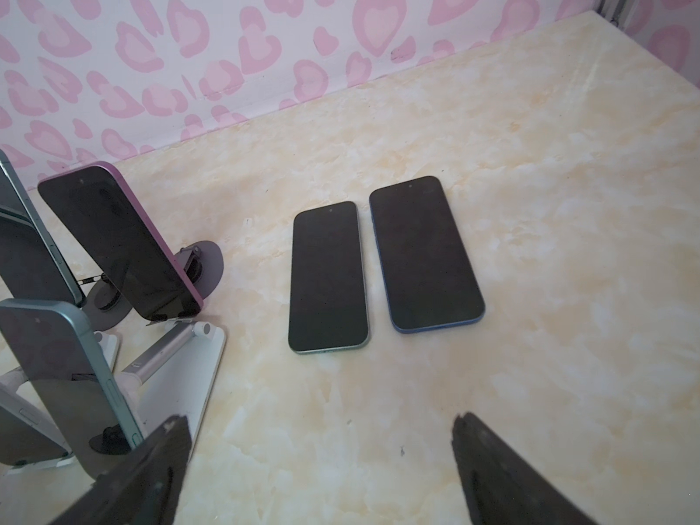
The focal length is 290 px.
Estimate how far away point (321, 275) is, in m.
0.277
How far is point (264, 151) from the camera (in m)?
0.424
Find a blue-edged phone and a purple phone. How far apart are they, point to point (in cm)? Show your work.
Blue-edged phone: at (433, 292), depth ≈ 23.9 cm
Purple phone: at (89, 195), depth ≈ 22.4 cm
Difference in the image plane ≈ 27.7 cm
Depth difference = 23.9 − 22.4 = 1.5 cm
Distance = √(difference in the image plane² + depth difference²) = √(27.7² + 1.5²) = 27.7 cm
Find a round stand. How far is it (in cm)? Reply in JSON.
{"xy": [208, 278], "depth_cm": 32.7}
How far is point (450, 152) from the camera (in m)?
0.322
